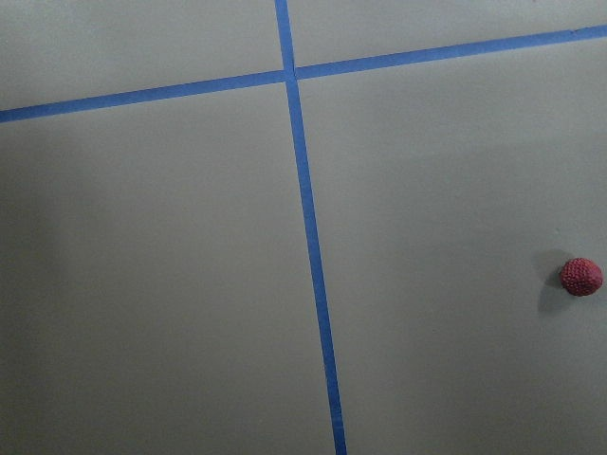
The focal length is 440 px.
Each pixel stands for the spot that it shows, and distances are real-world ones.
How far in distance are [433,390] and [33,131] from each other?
40.7 cm

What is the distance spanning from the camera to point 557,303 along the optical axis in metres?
0.377

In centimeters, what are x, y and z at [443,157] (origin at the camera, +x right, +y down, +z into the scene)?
(11.7, -6.1, 36.9)

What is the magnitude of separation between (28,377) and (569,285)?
0.467 metres

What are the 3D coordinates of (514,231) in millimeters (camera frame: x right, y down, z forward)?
(178, 1, 373)

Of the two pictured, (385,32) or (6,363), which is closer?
(385,32)

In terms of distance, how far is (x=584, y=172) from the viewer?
0.369 metres

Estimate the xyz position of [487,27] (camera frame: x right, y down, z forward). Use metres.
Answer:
(0.150, -0.167, 0.361)

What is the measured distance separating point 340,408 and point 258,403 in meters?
0.072

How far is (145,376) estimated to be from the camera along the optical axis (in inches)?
15.17

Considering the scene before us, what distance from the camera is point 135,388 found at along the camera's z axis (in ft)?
1.267

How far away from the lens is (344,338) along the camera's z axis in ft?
1.251

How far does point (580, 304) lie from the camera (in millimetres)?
377

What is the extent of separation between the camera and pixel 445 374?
1.255ft

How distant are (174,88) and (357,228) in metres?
0.192

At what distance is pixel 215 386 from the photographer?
0.385m

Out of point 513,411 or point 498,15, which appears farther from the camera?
point 513,411

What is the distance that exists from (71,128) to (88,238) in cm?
9.4

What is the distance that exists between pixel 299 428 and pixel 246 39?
33.6 cm

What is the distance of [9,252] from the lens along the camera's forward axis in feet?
1.242
